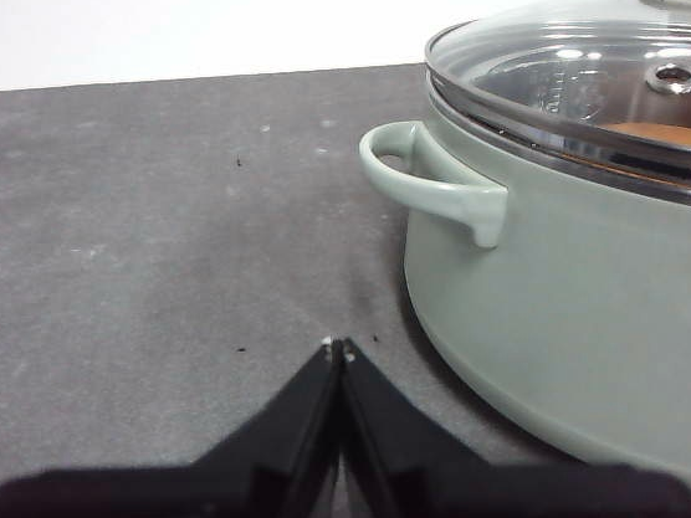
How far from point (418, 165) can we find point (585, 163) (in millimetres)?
85

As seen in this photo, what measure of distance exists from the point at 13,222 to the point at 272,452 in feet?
1.368

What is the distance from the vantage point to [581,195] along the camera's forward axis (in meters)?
0.177

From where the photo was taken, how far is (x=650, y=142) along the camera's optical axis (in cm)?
15.9

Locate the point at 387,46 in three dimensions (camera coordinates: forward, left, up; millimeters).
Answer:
(746, -55, 283)

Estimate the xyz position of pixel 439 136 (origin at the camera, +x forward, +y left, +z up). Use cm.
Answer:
(23.0, -3.8, 5.0)

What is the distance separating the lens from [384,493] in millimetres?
76

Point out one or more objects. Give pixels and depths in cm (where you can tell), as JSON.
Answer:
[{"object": "pot", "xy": [579, 319], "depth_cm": 19.6}, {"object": "potato", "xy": [666, 136]}]

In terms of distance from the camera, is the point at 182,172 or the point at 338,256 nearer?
the point at 338,256

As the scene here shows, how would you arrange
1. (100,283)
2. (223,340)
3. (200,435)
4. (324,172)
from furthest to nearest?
(324,172) > (100,283) > (223,340) > (200,435)

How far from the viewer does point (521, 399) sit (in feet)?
0.753

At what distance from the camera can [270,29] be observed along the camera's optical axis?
0.706 metres

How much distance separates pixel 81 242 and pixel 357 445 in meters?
0.353

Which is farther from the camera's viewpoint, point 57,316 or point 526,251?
point 57,316

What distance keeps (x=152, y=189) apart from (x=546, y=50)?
1.026ft

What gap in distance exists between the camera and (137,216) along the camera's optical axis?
42.3cm

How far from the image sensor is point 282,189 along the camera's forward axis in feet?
1.504

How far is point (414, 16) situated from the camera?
2.397 ft
